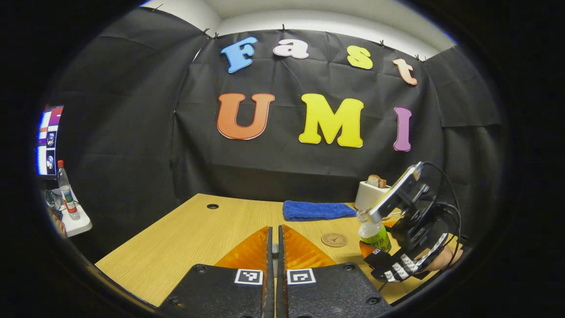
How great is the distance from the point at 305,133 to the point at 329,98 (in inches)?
10.29

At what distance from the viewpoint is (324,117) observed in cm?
74.4

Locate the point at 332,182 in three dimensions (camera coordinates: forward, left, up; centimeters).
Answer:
(73.6, -24.8, -12.8)

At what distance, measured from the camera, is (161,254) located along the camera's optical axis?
0.217m

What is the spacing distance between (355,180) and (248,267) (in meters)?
0.778

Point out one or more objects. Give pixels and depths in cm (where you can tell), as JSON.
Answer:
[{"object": "screen", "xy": [48, 140]}, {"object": "folded blue cloth", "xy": [318, 210], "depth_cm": 61.5}, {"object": "wooden table", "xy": [191, 238], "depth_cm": 32.9}, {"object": "coaster", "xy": [333, 240], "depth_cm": 41.3}, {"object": "bottle", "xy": [65, 194]}, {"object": "white toaster", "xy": [371, 194], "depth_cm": 59.8}]

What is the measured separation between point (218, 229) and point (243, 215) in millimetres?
147

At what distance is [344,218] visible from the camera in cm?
59.3

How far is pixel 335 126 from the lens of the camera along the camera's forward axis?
741 mm

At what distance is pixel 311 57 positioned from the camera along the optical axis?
761mm

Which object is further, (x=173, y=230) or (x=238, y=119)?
(x=238, y=119)

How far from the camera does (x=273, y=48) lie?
770 mm

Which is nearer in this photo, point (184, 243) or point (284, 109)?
point (184, 243)

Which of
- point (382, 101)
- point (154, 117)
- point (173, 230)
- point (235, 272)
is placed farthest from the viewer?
point (382, 101)

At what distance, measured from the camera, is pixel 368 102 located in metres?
0.741

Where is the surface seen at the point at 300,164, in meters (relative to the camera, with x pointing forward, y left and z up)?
(0.732, -0.087, -0.030)

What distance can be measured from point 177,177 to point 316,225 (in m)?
0.750

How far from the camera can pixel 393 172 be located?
721 millimetres
